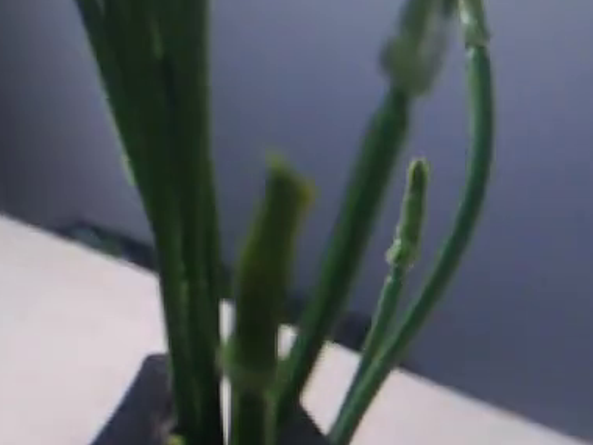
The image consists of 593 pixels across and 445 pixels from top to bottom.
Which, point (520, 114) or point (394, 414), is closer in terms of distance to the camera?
point (394, 414)

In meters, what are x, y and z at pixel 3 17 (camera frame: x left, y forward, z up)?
(0.461, 1.172, 0.323)

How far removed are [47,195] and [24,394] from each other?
0.810 meters

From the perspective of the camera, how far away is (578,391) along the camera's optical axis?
2.634 feet

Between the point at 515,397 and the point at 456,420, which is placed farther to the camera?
the point at 515,397

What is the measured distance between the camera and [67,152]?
48.42 inches

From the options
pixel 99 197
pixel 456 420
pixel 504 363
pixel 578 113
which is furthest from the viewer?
pixel 99 197

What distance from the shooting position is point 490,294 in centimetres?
80.9

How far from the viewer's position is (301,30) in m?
0.813

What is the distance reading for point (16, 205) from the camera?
1.401 meters

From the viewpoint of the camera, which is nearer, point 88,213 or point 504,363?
point 504,363

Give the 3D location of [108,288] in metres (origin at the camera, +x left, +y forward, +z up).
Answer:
(0.174, 0.699, -0.061)

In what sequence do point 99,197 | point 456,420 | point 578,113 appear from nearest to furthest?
point 456,420 → point 578,113 → point 99,197

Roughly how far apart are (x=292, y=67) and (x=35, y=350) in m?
0.412

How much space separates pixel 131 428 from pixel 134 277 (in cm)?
64.0

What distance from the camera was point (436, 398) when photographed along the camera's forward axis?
21.67 inches

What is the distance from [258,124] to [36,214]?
0.640 m

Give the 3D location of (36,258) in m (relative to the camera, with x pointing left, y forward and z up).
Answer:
(0.262, 0.757, -0.037)

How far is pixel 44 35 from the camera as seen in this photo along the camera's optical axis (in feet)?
3.731

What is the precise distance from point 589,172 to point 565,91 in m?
0.074

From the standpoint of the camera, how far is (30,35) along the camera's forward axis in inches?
45.53

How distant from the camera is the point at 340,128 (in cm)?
83.9
